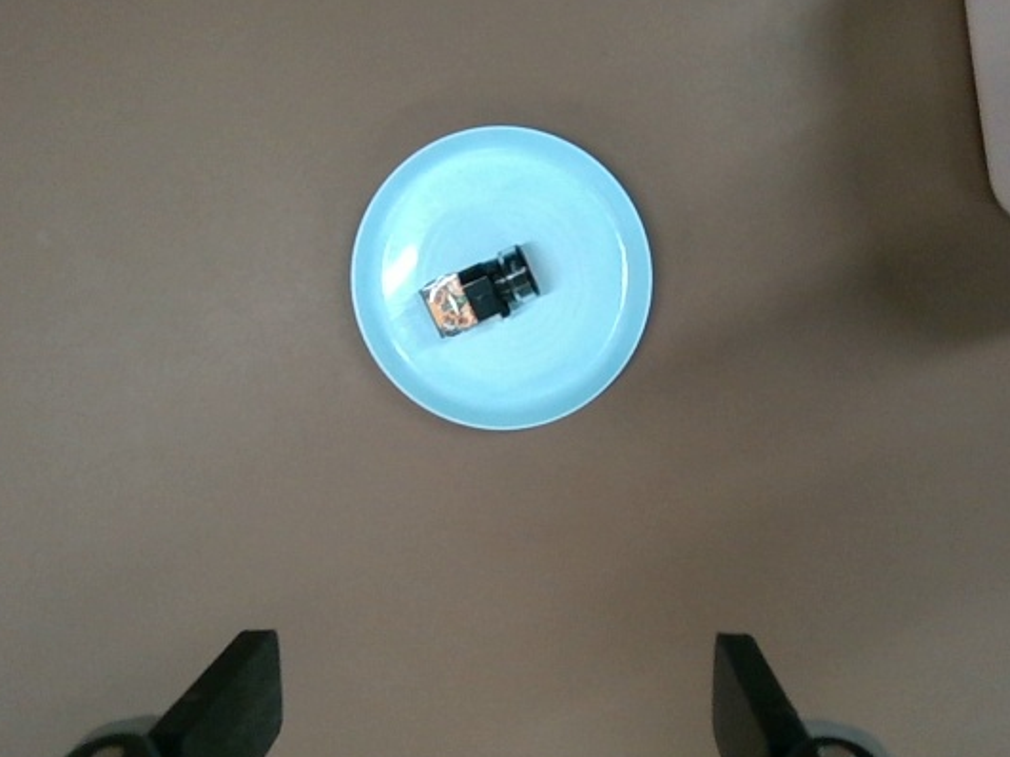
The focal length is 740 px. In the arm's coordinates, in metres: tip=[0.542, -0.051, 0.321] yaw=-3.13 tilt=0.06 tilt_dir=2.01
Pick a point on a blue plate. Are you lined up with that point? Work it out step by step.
Blue plate: pixel (485, 191)
Spot straight below the gripper: (515, 420)
Error right in the picture ~ -0.014 m
Error up in the picture ~ 0.144 m
Picture right, in the arm's axes = (cos(yaw), sin(yaw)) = (cos(-3.13), sin(-3.13)) = (-1.000, -0.012)
Picture up, in the arm's axes = (-sin(yaw), cos(yaw)) = (0.012, -1.000)
Move = error right * picture right + error up * picture up = -0.014 * (-1.000, -0.012) + 0.144 * (0.012, -1.000) = (0.016, -0.144) m
New position = tip + move = (0.542, -0.051) + (0.016, -0.144) = (0.558, -0.195) m
Length of the move = sqrt(0.016**2 + (-0.144)**2) = 0.145 m
Lined up (within 0.02 m)? 0.145 >= 0.02, so no
